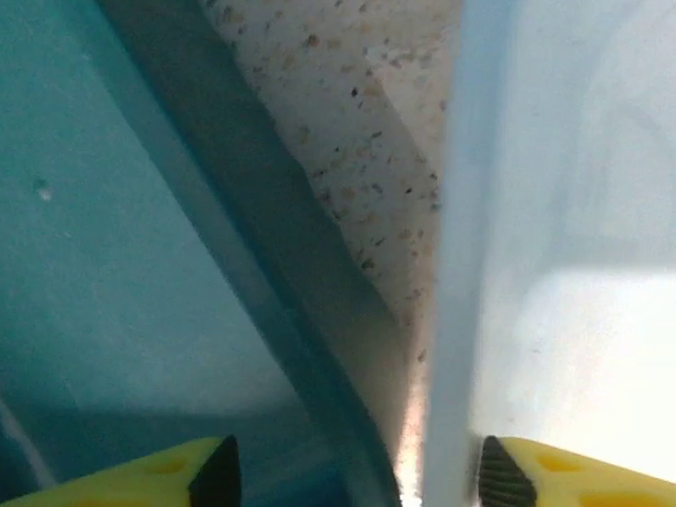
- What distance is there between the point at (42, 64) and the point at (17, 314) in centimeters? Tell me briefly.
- I get 7.6cm.
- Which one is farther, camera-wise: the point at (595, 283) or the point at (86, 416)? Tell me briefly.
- The point at (86, 416), it's more distant.
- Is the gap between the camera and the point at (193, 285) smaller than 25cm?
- yes
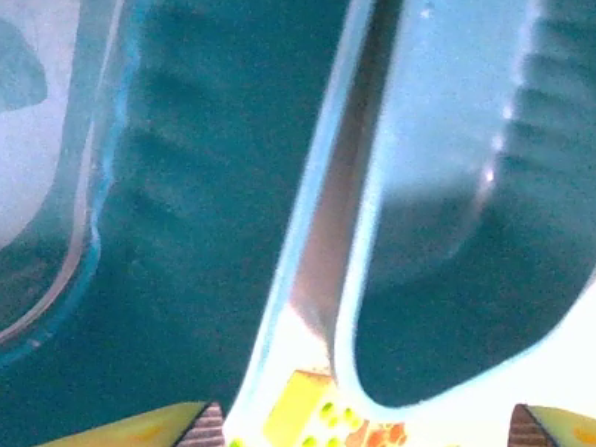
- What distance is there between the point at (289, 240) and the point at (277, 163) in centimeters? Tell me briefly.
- I get 1.6cm.
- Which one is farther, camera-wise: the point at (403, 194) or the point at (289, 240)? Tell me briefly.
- The point at (403, 194), it's more distant.
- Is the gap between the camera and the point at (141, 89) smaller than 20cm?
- yes
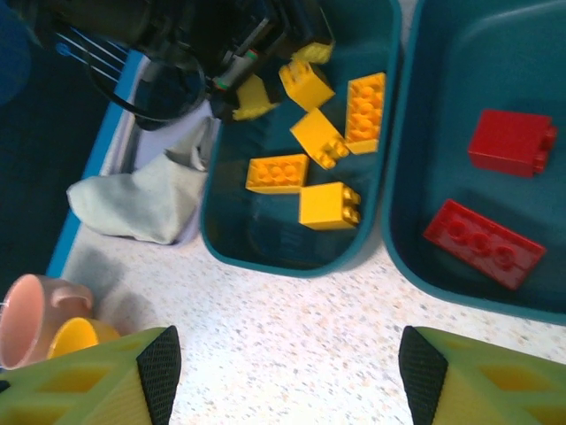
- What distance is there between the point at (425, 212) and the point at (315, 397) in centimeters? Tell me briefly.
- I get 17.5cm.
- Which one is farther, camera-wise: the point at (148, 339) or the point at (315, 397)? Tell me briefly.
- The point at (315, 397), it's more distant.
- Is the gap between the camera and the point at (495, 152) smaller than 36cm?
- yes
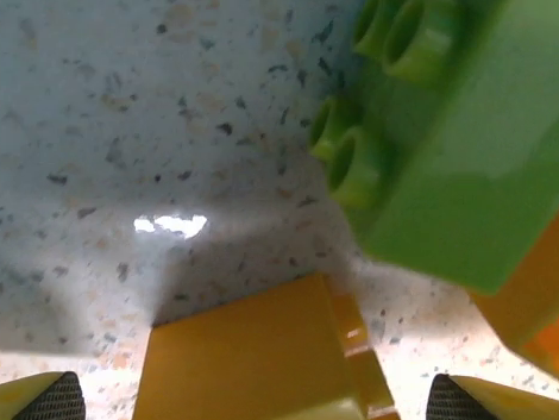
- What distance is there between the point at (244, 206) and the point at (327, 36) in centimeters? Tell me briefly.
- I get 3.2cm.
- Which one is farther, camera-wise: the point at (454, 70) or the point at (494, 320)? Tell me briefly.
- The point at (494, 320), it's more distant.
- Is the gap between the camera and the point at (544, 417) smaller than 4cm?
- no
